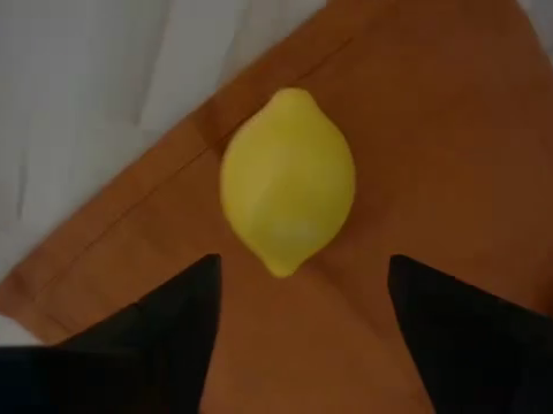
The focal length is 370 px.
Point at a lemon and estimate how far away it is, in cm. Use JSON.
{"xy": [288, 182], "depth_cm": 10.6}
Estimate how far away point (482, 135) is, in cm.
13.5
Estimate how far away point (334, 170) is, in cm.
11.0
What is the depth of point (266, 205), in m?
0.11
